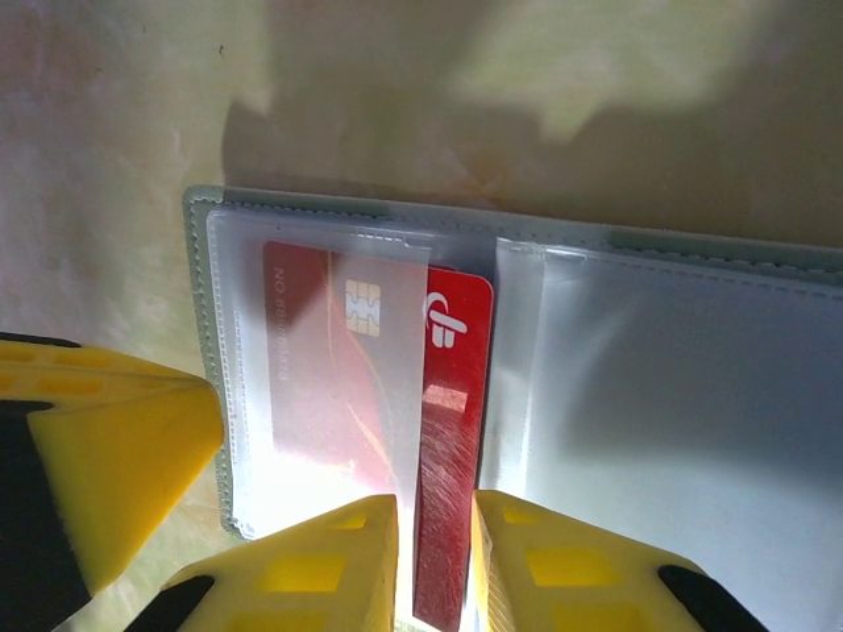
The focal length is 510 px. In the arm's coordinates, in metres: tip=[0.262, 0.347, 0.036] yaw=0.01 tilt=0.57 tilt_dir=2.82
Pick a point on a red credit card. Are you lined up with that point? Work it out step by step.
Red credit card: at (457, 308)
Spot straight below the gripper: (466, 484)
Error right in the picture ≈ -0.001 m
Error up in the picture ≈ 0.036 m
Picture right, in the arm's axes = (cos(yaw), sin(yaw)) = (cos(0.01), sin(0.01)) = (1.000, 0.010)
Picture up, in the arm's axes = (-sin(yaw), cos(yaw)) = (-0.010, 1.000)
Move = error right × picture right + error up × picture up = -0.001 × (1.000, 0.010) + 0.036 × (-0.010, 1.000) = (-0.001, 0.036) m
Target = tip + move = (0.262, 0.347) + (-0.001, 0.036) = (0.261, 0.383) m
Distance to move = √((-0.001)² + 0.036²) = 0.036 m
Lined up (within 0.02 m)? 0.036 ≥ 0.02, so no
